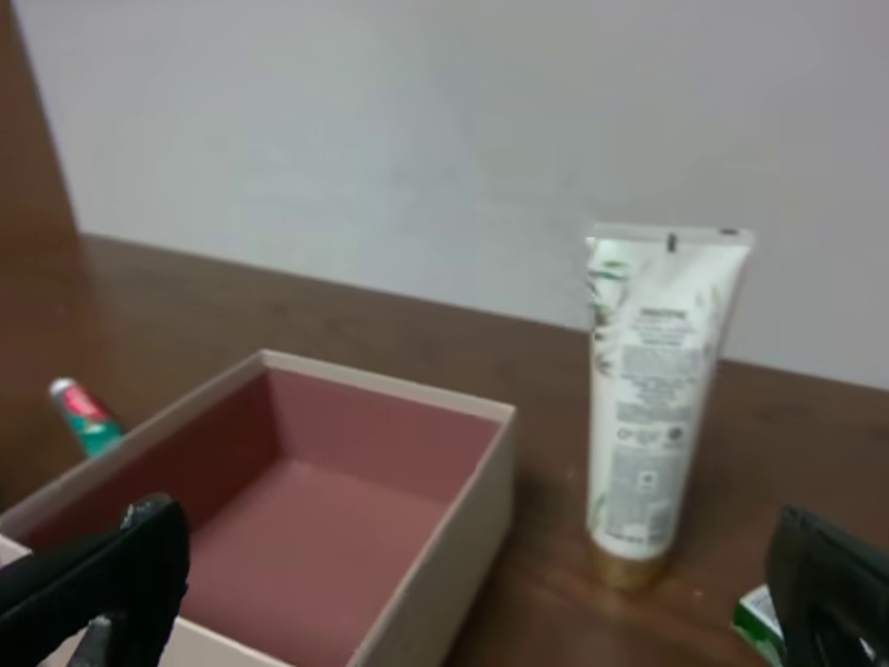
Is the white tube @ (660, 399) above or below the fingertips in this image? Above.
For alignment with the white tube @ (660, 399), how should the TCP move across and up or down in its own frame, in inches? 3.6 inches right and 3.3 inches down.
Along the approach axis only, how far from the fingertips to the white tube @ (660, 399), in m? 0.185 meters.
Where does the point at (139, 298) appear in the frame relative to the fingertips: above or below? Above.
